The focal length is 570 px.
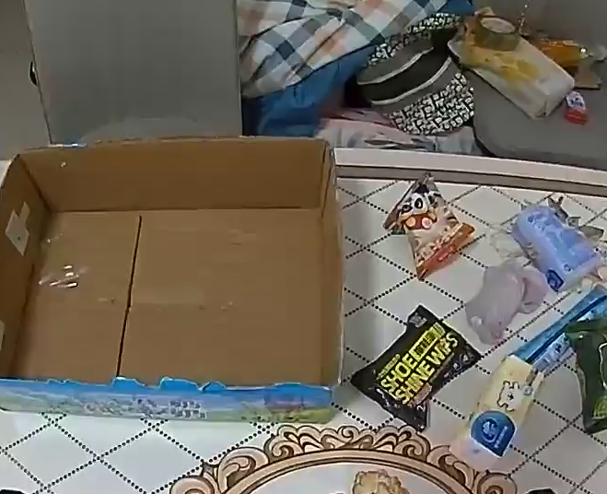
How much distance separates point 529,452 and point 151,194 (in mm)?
479

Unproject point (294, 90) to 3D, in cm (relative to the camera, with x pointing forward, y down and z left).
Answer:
(110.2, -31.3, 1.6)

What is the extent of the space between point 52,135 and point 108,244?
1.883ft

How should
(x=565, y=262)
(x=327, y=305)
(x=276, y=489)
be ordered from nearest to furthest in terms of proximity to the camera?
(x=276, y=489)
(x=327, y=305)
(x=565, y=262)

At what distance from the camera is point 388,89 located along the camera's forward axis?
1.167m

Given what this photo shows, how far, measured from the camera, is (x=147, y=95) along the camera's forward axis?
3.381ft

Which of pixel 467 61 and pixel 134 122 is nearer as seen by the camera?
pixel 134 122

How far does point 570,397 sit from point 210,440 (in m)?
0.373

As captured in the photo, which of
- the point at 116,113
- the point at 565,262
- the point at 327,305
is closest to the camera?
the point at 327,305

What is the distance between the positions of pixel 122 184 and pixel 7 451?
30.5 centimetres

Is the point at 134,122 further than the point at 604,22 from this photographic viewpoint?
No

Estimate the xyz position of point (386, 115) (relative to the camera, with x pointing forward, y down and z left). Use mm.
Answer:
(1233, -295, -185)

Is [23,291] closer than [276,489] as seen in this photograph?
No

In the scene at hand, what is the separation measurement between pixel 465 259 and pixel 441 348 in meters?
0.126

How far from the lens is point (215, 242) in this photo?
604mm

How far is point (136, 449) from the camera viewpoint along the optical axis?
48.9cm

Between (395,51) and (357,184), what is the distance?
0.573 m

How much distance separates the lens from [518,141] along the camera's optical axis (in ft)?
3.697

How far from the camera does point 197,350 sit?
539mm

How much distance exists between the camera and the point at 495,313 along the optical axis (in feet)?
1.796

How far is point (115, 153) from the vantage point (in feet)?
1.813

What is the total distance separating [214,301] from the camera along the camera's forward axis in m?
0.567

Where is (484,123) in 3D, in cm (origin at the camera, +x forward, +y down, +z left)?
(116.5, -27.5, -38.9)
